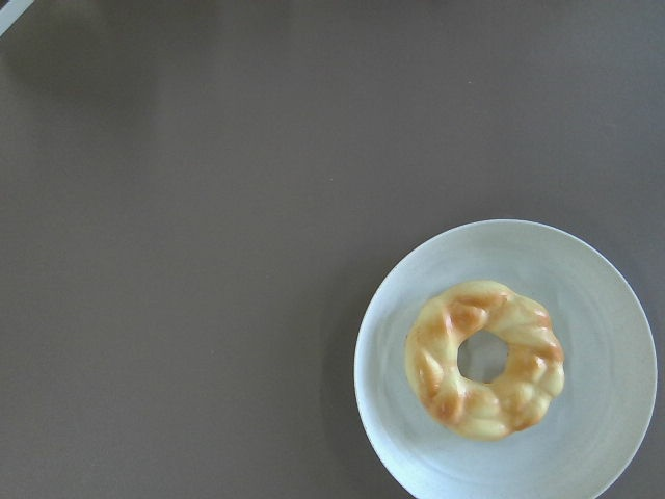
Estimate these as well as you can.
Depth of the spot at pixel (519,349) from the viewer? Reply in plain English. Answer: It's 0.316 meters away.
Depth of the spot at pixel (312,98) from the viewer? Reply in plain English. Answer: It's 0.348 meters away.
Depth of the spot at pixel (645,301) from the viewer? Reply in plain English. Answer: It's 0.345 meters away.
Depth of the spot at pixel (141,62) from the viewer? Reply in plain English. Answer: It's 0.347 meters away.
Depth of the spot at pixel (68,368) from the viewer? Reply in plain English. Answer: It's 0.335 meters away.
Depth of the spot at pixel (112,175) from the viewer? Reply in plain English. Answer: It's 0.343 meters away.
